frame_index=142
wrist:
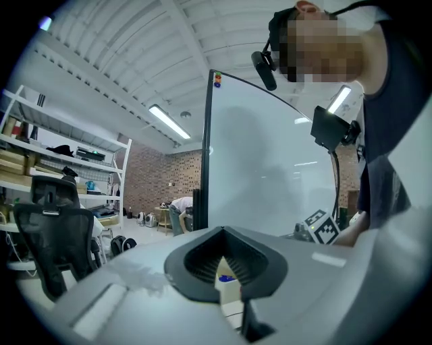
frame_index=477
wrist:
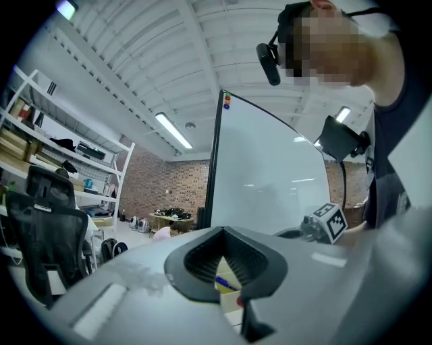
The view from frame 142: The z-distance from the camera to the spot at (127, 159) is 1.32 m.
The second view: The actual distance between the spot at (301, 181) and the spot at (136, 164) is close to 5.32 m.
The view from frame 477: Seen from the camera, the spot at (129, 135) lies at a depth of 1.94 m.
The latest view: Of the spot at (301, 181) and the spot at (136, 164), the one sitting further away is the spot at (136, 164).
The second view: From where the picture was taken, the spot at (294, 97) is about 1.23 m away.
